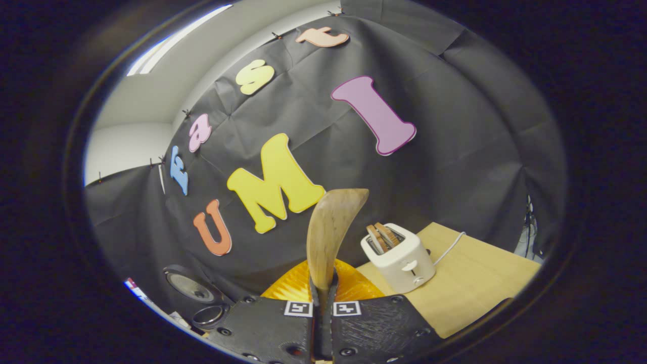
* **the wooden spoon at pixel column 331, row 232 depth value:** 9.0 centimetres
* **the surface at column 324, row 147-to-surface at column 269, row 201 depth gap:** 8.6 centimetres
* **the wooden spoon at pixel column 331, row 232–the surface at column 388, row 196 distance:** 47.3 centimetres
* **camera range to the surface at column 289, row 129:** 54.7 centimetres
